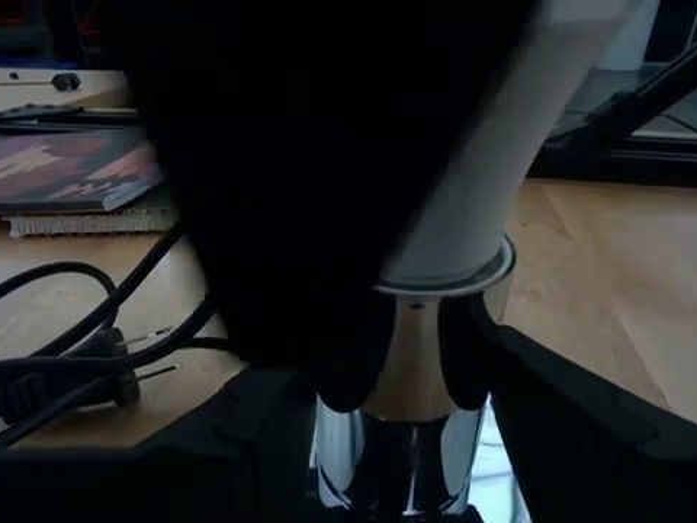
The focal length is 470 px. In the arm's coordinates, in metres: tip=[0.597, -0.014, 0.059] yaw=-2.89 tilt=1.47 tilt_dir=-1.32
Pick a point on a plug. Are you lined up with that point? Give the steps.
Plug: at (37, 381)
Where the gripper would land if it went straight down: (387, 512)
Gap right in the image ≈ -0.109 m
Gap up in the image ≈ 0.023 m
Image right, in the arm's axes = (cos(yaw), sin(yaw)) = (cos(-2.89), sin(-2.89)) = (-0.969, -0.249)
Image up, in the arm's axes = (-sin(yaw), cos(yaw)) = (0.249, -0.969)
Move = gap right × image right + gap up × image up = -0.109 × (-0.969, -0.249) + 0.023 × (0.249, -0.969) = (0.111, 0.005) m
Goal = tip + move = (0.597, -0.014) + (0.111, 0.005) = (0.708, -0.009) m
Length of the move = √(0.111² + 0.005²) = 0.111 m
Lined up (within 0.02 m)? 0.111 ≥ 0.02, so no
